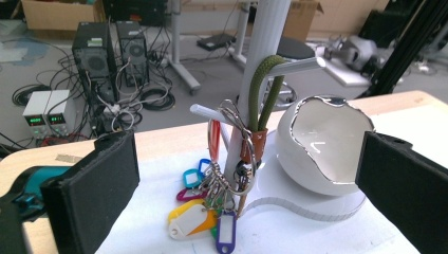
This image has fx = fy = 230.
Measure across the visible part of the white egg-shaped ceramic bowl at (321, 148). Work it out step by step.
Actual size ≈ 12.0 cm
Opposite edges: (310, 190), (333, 97)
Size in pixels = √((333 - 310)² + (190 - 97)²) = 96 px
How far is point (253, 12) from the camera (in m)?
2.362
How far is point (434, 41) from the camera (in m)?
2.923
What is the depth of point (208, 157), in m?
0.350
